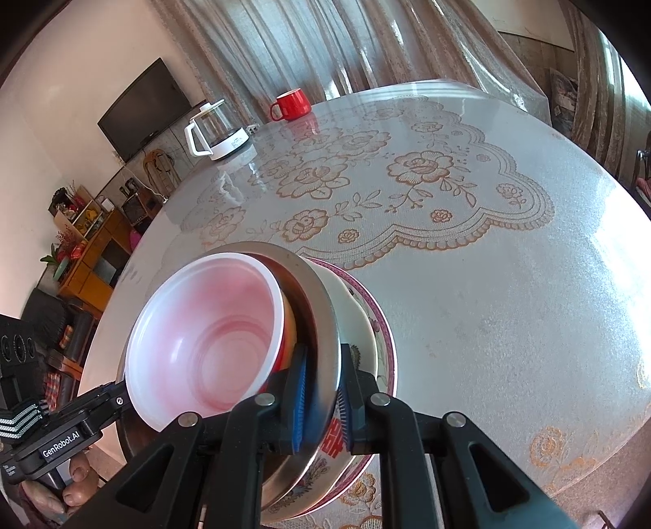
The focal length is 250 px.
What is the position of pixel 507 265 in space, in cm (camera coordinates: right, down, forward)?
(15.1, -1.5, 16.0)

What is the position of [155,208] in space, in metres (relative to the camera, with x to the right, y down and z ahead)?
(-1.714, -0.786, 2.106)

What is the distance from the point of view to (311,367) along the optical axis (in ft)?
0.337

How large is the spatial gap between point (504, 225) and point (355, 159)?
235 millimetres

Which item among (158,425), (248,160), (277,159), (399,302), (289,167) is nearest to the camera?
(158,425)

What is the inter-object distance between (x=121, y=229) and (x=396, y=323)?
3.208 metres

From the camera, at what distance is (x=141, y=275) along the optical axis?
1.295 feet

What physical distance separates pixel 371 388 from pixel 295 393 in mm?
28

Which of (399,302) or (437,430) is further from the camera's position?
(399,302)

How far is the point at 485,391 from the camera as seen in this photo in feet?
0.394

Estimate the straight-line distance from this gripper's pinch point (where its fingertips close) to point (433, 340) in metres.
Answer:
0.080

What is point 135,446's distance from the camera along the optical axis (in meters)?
0.105

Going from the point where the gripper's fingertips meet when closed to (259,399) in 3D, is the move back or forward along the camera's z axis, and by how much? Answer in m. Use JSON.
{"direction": "back", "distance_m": 0.052}

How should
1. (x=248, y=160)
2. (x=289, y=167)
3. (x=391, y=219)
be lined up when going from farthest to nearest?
(x=248, y=160) > (x=289, y=167) > (x=391, y=219)

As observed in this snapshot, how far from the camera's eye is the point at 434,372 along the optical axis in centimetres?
14.1

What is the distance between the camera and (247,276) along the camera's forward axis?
15.0 centimetres

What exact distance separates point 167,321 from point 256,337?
0.068 metres

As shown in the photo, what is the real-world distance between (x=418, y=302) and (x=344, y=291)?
0.214ft

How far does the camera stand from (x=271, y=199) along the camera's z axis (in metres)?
0.349

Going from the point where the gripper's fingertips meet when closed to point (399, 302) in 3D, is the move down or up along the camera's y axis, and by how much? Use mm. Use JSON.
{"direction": "up", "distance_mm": 23}

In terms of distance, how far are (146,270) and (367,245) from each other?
0.414 metres

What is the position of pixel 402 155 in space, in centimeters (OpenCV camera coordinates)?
(11.5, -17.9, 30.3)

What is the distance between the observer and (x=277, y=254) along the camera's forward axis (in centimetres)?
15.2

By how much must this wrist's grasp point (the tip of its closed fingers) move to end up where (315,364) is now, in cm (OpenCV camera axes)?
(-0.3, -0.2, -2.7)

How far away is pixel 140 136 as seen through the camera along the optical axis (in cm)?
156.6

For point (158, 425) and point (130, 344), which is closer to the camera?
point (158, 425)
